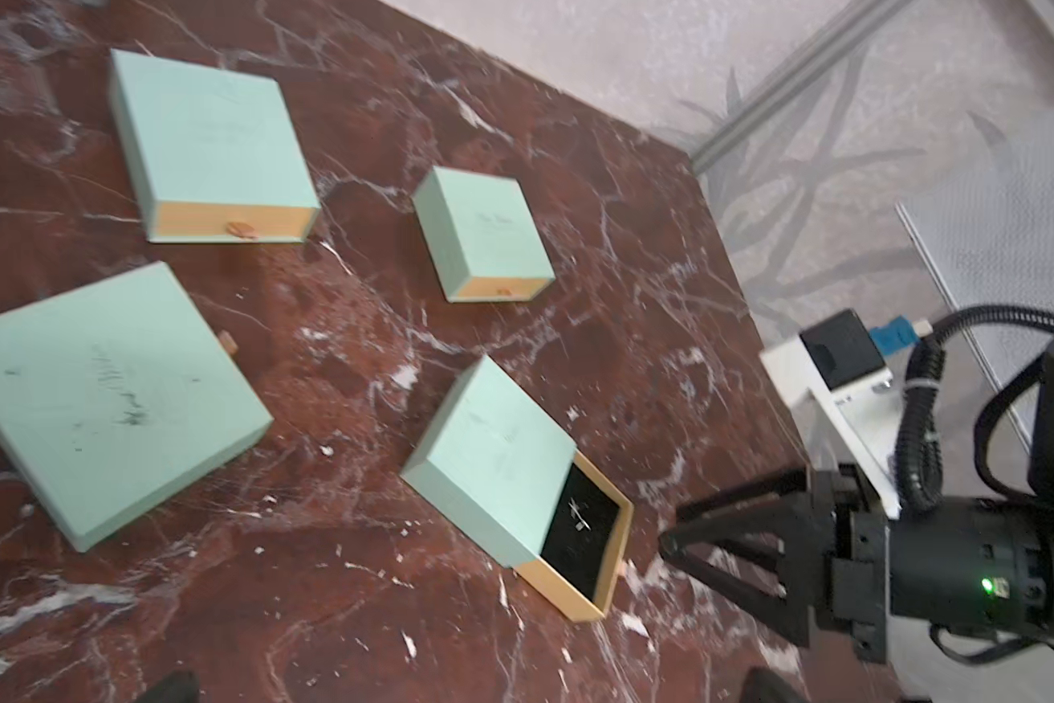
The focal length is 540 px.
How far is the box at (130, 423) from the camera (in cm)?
22.1
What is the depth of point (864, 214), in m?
0.686
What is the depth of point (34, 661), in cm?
21.6
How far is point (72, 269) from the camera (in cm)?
27.6
